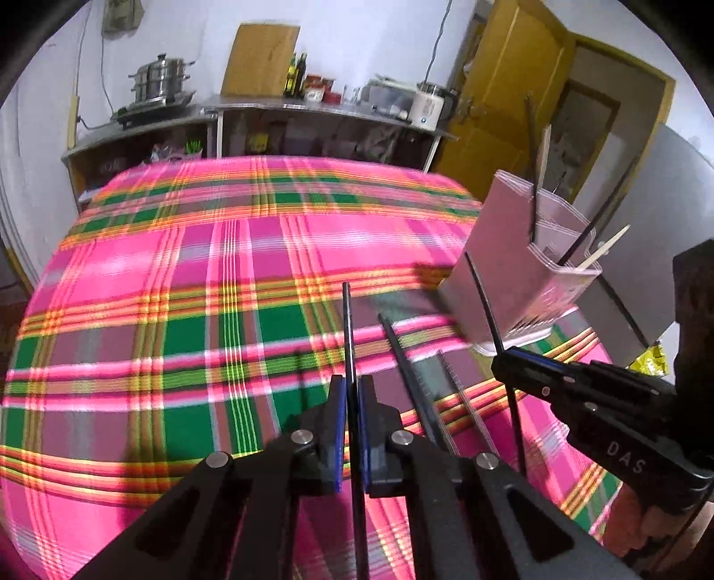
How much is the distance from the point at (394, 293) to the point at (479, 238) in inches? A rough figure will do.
Best guess: 4 inches.
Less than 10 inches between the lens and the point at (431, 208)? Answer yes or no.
No
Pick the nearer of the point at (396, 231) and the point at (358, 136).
The point at (396, 231) is nearer.
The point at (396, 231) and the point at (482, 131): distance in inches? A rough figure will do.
I get 57 inches.
